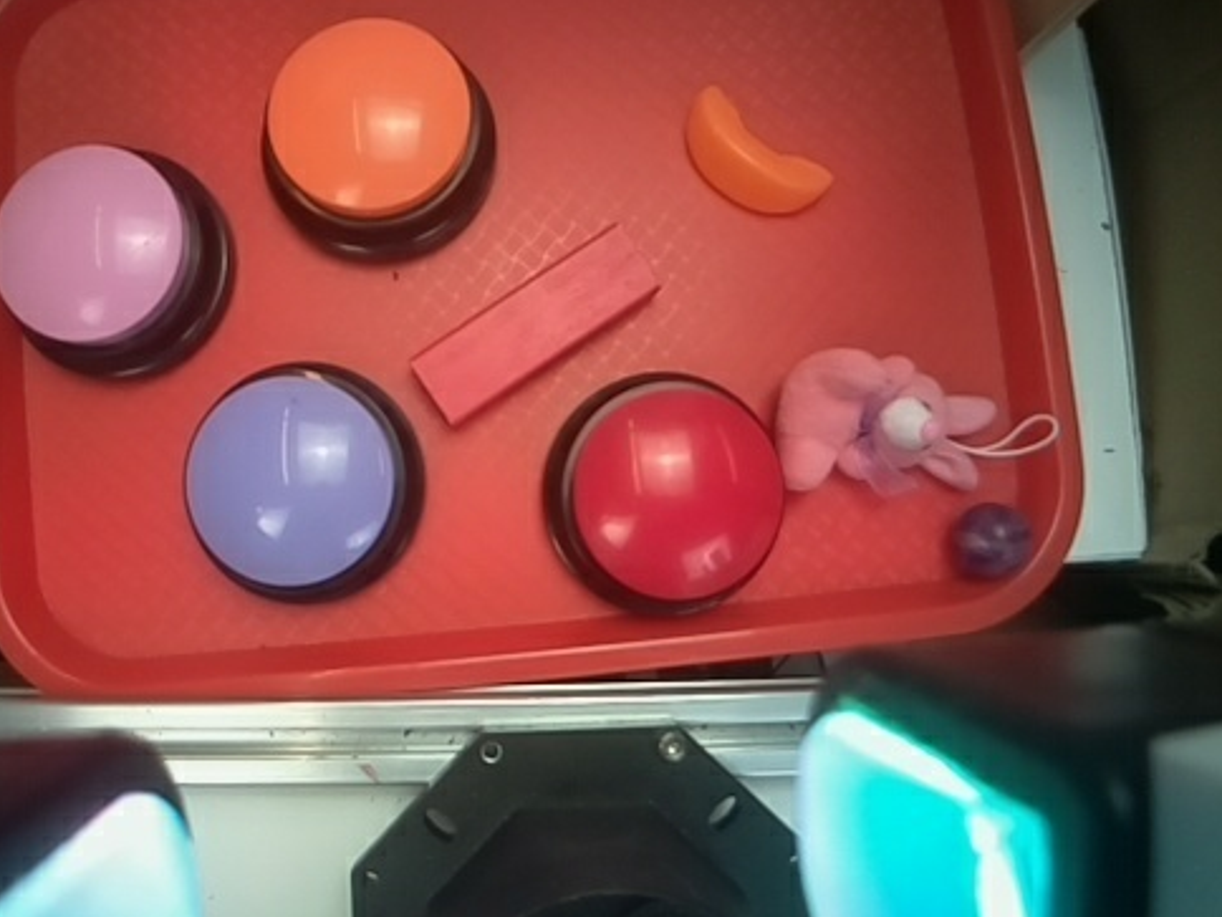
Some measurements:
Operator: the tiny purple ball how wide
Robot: The tiny purple ball is approximately 29 millimetres in width.
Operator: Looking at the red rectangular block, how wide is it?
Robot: The red rectangular block is approximately 30 millimetres in width.
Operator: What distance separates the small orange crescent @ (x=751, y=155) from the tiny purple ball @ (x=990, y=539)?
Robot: As the crow flies, the small orange crescent to the tiny purple ball is 165 millimetres.
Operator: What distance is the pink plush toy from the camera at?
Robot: From the look of it, the pink plush toy is 291 millimetres from the camera.
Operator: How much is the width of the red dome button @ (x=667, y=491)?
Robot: The real width of the red dome button @ (x=667, y=491) is roughly 79 millimetres.
